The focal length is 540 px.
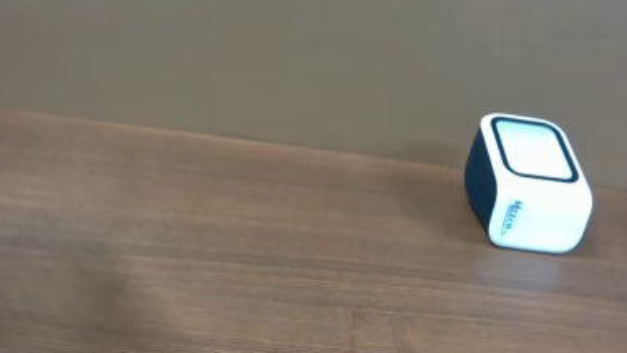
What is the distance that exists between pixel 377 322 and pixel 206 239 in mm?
154

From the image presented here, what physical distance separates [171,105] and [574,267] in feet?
1.454

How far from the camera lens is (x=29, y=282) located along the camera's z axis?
1.168 feet

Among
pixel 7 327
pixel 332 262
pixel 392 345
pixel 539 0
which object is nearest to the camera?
pixel 7 327

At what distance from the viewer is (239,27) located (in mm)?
573

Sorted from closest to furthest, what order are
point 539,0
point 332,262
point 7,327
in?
point 7,327 → point 332,262 → point 539,0

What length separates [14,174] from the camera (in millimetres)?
479

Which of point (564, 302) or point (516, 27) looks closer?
point (564, 302)

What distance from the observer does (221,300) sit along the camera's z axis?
0.373 metres

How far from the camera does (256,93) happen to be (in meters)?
0.606

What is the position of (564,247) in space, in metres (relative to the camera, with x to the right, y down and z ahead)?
(0.228, 0.066, 0.499)

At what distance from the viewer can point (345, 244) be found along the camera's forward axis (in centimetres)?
46.3

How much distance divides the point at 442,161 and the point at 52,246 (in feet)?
1.433

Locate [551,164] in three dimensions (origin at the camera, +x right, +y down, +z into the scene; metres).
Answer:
(0.217, -0.010, 0.507)

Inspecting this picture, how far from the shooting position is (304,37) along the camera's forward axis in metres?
0.579

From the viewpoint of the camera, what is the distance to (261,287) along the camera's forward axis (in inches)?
15.49

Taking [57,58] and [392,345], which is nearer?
[392,345]

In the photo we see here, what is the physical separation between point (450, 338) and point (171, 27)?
16.31 inches

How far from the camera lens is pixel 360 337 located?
0.363m

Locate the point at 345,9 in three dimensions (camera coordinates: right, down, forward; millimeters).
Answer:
(32, -170, 568)

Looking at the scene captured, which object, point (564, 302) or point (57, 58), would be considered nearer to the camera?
point (564, 302)

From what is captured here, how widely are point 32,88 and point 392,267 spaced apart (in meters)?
0.446

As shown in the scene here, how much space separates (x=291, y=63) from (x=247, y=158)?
0.112 metres
